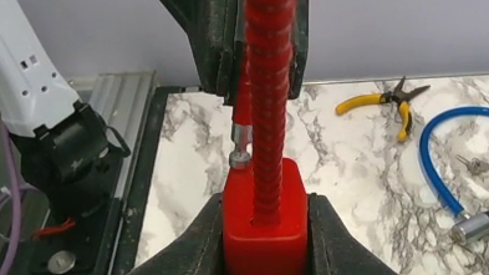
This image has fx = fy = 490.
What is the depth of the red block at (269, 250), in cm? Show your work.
True size ≈ 1.7 cm
Opposite edges: (224, 250), (305, 250)
Size in the image = 305 - 224 = 81 px
Depth = focal length · true size / size in the image = 490 · 1.7 / 81 = 10.3 cm
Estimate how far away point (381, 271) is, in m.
0.09
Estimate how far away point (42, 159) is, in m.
0.50
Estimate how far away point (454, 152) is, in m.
0.66
